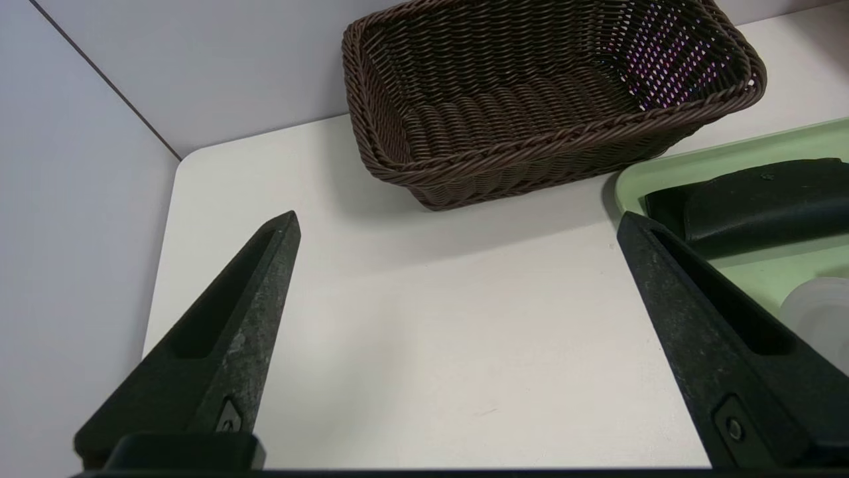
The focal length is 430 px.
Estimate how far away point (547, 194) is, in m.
0.390
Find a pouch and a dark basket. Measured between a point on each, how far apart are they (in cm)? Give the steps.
Pouch: pixel (756, 206), depth ≈ 31.3 cm
Dark basket: pixel (544, 99), depth ≈ 43.9 cm
Gap across the image ≈ 16.9 cm
Depth gap = 43.9 - 31.3 = 12.6 cm
Distance = √(gap across the image² + depth gap²) = √(16.9² + 12.6²) = 21.1 cm
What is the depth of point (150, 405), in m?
0.064
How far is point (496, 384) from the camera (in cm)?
31.3
